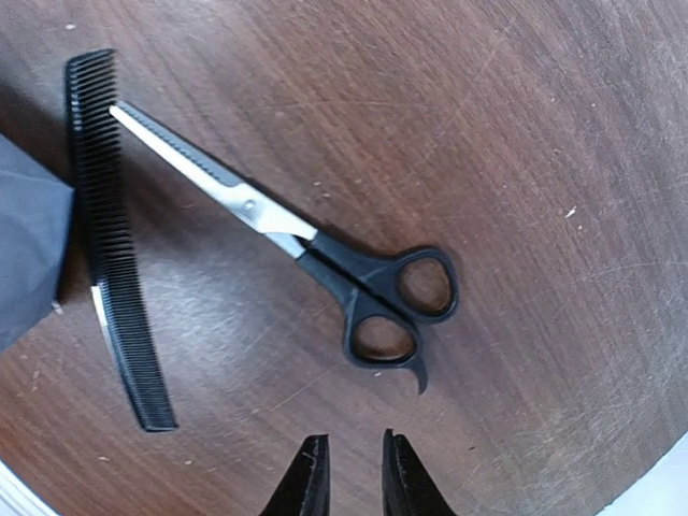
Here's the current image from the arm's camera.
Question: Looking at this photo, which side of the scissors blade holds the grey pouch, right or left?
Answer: Left.

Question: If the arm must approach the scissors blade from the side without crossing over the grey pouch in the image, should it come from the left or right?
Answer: Right.

